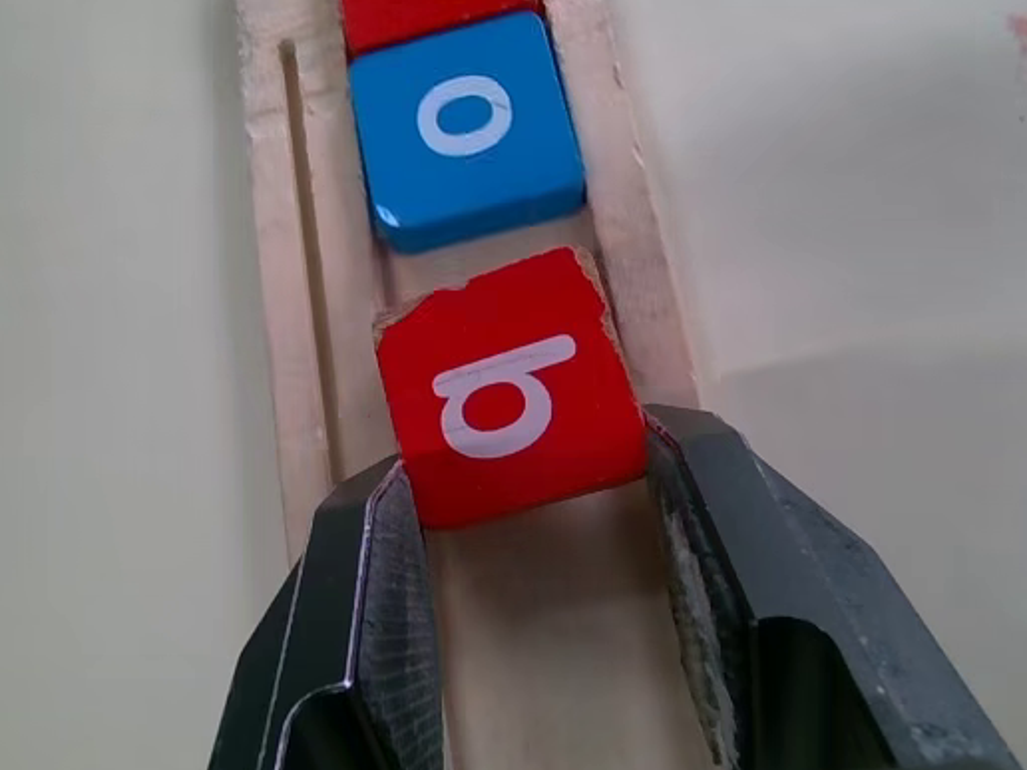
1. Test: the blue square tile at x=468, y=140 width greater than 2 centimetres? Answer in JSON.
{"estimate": true}
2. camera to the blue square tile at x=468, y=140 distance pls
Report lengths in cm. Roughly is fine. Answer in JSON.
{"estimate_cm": 11}
